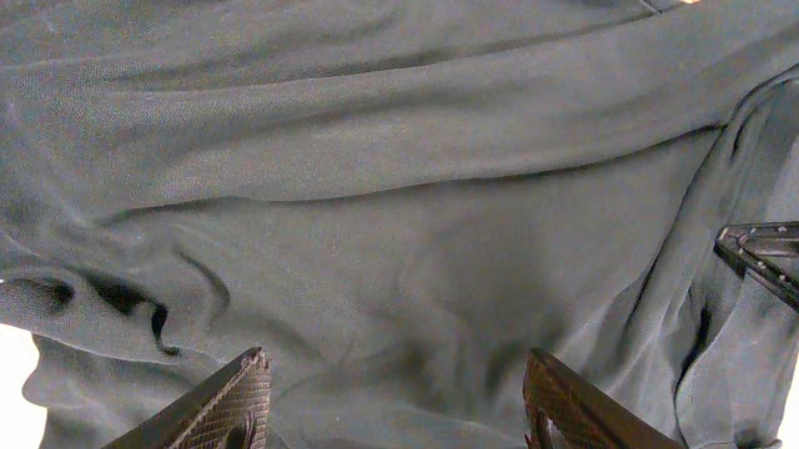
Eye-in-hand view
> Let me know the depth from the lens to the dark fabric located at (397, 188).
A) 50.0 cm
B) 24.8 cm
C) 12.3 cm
B) 24.8 cm
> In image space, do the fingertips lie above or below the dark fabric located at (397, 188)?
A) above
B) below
B) below
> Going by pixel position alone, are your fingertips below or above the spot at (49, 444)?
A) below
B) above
B) above
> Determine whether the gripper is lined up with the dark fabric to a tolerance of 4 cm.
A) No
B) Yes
B) Yes
